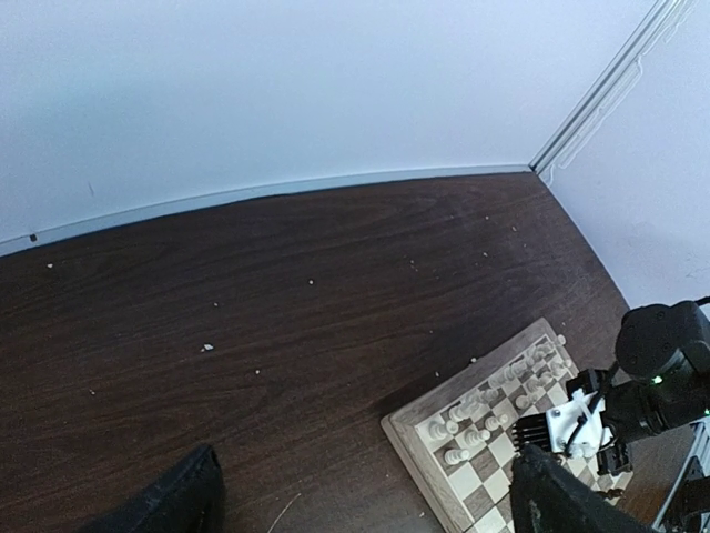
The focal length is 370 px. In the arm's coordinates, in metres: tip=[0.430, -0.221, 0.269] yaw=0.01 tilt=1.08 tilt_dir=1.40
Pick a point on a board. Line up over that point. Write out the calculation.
Board: at (467, 494)
Where the gripper would land: (276, 495)
Offset right in the image ≈ 0.184 m
Offset up in the image ≈ 0.003 m
Image right, in the arm's axes = (cos(yaw), sin(yaw)) = (cos(0.01), sin(0.01)) = (1.000, 0.010)
Image up, in the arm's axes = (-sin(yaw), cos(yaw)) = (-0.010, 1.000)
Move = offset right · image right + offset up · image up = 0.184 · (1.000, 0.010) + 0.003 · (-0.010, 1.000) = (0.184, 0.005) m
Target = tip + move = (0.430, -0.221) + (0.184, 0.005) = (0.614, -0.216) m
Distance to move = √(0.184² + 0.005²) = 0.184 m
Lined up before moving (within 0.02 m)? 0.184 ≥ 0.02, so no
